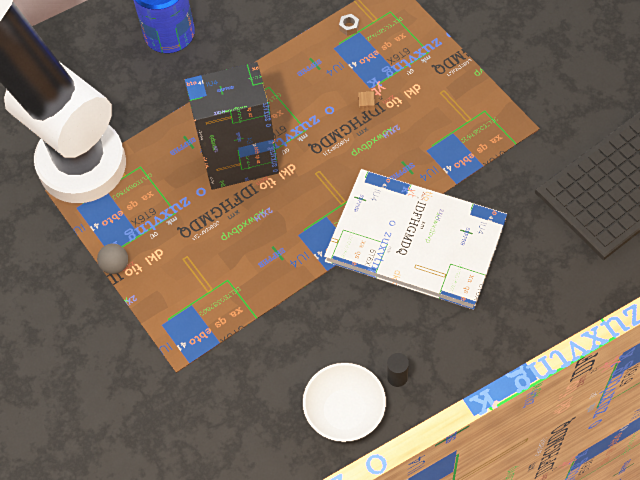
Would you say the cylinder @ x=397, y=369 lies more than 4 ft from where the camera is? Yes or no?
Yes

What's the spatial distance between the ball @ x=112, y=258 and the point at x=183, y=60? Answer in a sentence.
I'd say 1.1 ft.

the depth at the block @ x=366, y=101? Tell me briefly.
Estimated at 5.7 ft.

Is the box @ x=233, y=125 more distant from the camera than 3 ft? Yes or no?
Yes

Quick check: how far is the cylinder @ x=397, y=369 from the box @ x=233, y=125? Tell me briefly.
Roughly 1.2 ft.

Find the distance between the point at x=397, y=382 and the camera. Tell me briefly.
Maybe 5.1 ft.

